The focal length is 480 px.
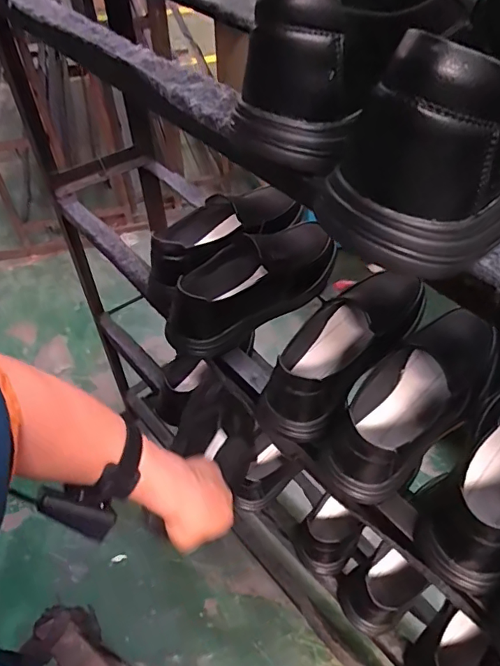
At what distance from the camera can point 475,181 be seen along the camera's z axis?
199 millimetres

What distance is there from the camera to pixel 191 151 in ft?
7.504

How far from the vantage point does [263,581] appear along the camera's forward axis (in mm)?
1042

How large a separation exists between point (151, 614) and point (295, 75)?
1.070m

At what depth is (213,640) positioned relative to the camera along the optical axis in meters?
0.981

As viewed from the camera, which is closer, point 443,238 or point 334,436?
point 443,238

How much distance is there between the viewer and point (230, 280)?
25.07 inches

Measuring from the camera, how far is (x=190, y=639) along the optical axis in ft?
3.225

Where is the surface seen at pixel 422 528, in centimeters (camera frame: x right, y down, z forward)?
(15.7, 17.8, 43.2)

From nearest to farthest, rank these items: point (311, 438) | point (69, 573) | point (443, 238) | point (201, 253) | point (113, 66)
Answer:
point (443, 238) < point (113, 66) < point (311, 438) < point (201, 253) < point (69, 573)

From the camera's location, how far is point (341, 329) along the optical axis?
1.938 ft

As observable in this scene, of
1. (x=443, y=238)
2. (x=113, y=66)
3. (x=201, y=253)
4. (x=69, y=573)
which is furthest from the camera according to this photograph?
(x=69, y=573)

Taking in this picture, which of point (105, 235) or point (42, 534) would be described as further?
point (42, 534)

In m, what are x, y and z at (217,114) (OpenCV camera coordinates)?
(-0.023, -0.155, 0.337)

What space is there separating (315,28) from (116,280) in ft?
4.729

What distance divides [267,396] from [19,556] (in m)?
0.896

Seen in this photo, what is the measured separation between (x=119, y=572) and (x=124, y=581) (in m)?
0.023

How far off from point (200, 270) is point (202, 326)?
0.227 ft

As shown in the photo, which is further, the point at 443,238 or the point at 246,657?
the point at 246,657

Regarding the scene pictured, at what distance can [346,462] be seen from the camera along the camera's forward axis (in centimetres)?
44.7

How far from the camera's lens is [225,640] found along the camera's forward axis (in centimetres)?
98.1

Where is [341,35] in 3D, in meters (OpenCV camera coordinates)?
(0.046, -0.151, 0.241)

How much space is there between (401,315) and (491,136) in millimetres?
361
